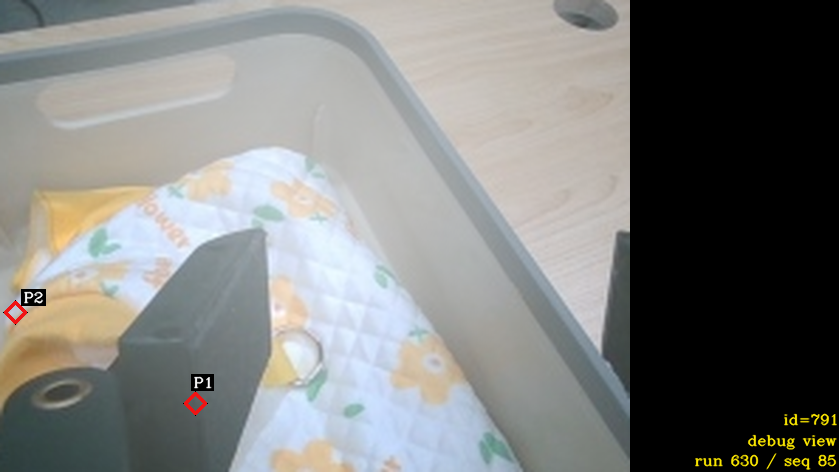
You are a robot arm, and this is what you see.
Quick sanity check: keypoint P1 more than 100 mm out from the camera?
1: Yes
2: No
2
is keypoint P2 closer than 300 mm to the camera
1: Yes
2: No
1
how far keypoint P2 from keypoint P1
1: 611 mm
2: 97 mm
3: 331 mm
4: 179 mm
4
